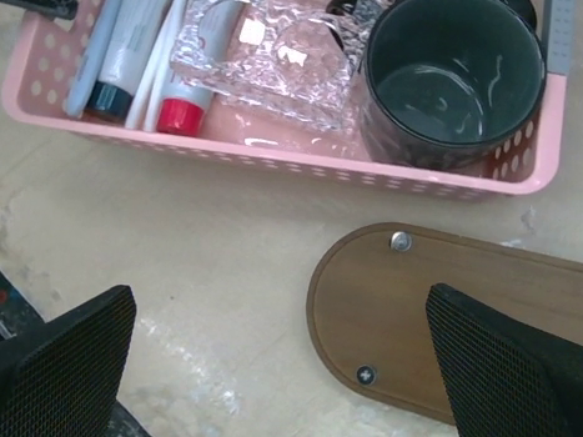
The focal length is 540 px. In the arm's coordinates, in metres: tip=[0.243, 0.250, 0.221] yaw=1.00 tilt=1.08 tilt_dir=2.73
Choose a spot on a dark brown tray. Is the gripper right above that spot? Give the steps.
Dark brown tray: at (549, 307)
Where the gripper would land: (371, 315)
Offset right in the picture ≈ 0.096 m
Offset up in the picture ≈ 0.002 m
Picture right, in the arm's axes = (cos(yaw), sin(yaw)) = (cos(1.00), sin(1.00)) = (0.540, 0.841)
Picture up, in the arm's axes = (-sin(yaw), cos(yaw)) = (-0.841, 0.540)
Move = offset right × picture right + offset up × picture up = 0.096 × (0.540, 0.841) + 0.002 × (-0.841, 0.540) = (0.050, 0.082) m
Target = tip + move = (0.243, 0.250) + (0.050, 0.082) = (0.293, 0.332) m
Length of the move = √(0.050² + 0.082²) = 0.096 m
Lined up (within 0.02 m)? 0.096 ≥ 0.02, so no
